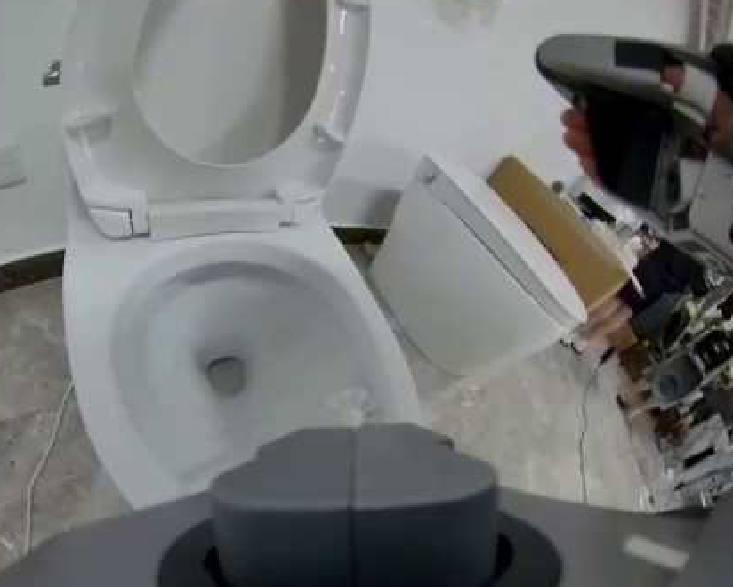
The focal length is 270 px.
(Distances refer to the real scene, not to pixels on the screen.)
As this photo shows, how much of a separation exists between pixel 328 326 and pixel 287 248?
0.129 metres

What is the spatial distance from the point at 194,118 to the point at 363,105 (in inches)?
23.80

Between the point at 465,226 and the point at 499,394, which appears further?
the point at 499,394

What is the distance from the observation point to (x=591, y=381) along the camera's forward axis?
157.9cm

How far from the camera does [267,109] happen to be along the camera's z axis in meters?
0.331

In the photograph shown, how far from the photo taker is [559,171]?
5.152 feet

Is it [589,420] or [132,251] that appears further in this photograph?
[589,420]

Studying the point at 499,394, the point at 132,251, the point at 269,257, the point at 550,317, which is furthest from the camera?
the point at 499,394

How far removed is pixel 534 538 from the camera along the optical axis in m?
0.046

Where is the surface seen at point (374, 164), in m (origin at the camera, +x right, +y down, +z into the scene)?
(0.031, -0.464, 0.946)

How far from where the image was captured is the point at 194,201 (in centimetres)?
30.2

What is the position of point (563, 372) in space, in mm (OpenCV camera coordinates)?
(1232, 446, 1420)

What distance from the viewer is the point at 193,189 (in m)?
0.293

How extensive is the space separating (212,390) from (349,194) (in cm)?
82.7

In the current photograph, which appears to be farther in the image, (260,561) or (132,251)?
(132,251)

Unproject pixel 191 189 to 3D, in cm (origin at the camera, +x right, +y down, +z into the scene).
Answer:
(-21.0, -13.5, 29.1)

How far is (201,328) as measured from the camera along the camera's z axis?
0.400 m

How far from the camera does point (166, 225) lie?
0.278 m

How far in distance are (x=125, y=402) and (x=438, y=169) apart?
34.14 inches

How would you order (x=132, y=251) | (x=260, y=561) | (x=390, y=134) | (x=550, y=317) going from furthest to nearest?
1. (x=390, y=134)
2. (x=550, y=317)
3. (x=132, y=251)
4. (x=260, y=561)

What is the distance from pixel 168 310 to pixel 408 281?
0.747m

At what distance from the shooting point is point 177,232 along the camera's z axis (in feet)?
0.960

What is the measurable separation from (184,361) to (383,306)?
2.500ft
